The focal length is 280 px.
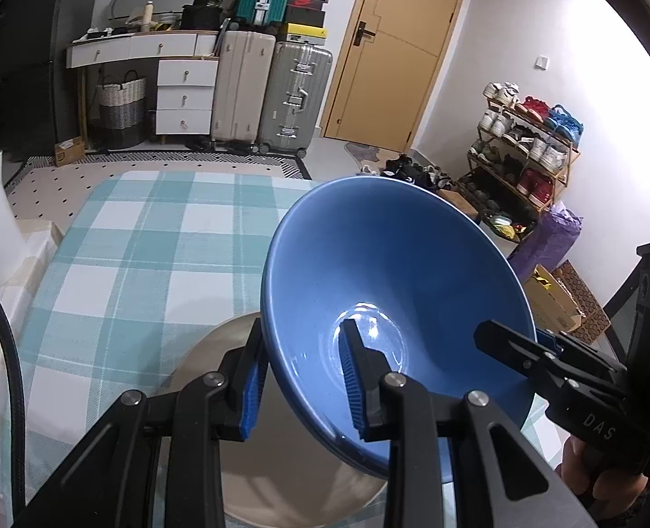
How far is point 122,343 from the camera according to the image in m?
0.243

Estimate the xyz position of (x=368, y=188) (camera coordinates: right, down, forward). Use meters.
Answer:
(0.029, -0.049, 0.176)

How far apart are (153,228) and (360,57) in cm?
278.1

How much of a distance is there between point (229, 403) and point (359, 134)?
10.632 ft

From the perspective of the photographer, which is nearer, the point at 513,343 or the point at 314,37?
the point at 513,343

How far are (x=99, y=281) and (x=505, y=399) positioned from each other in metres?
0.450

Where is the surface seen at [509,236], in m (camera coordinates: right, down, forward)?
(1.172, -0.157, 1.465)

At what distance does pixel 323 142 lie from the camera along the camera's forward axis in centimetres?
272.8

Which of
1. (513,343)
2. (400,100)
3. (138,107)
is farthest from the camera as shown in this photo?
(400,100)

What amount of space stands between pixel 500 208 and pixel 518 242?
1.607 feet

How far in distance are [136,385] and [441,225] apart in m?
0.322

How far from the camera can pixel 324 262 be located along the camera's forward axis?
17.1 cm

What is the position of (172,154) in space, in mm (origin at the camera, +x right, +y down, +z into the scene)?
(-1130, -820, 1730)

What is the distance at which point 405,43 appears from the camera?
214.0 centimetres

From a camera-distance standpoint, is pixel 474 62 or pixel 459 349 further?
pixel 474 62

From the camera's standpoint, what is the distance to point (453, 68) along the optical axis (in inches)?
91.72

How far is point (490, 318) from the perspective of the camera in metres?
0.176

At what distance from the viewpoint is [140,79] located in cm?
131.1

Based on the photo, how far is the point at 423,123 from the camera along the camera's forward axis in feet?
9.703

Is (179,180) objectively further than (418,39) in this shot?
No

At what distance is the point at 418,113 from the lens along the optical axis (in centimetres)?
286.3

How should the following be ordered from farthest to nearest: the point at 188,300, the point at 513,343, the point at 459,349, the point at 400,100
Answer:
the point at 400,100 > the point at 188,300 > the point at 459,349 > the point at 513,343

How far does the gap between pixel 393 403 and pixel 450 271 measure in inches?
5.91
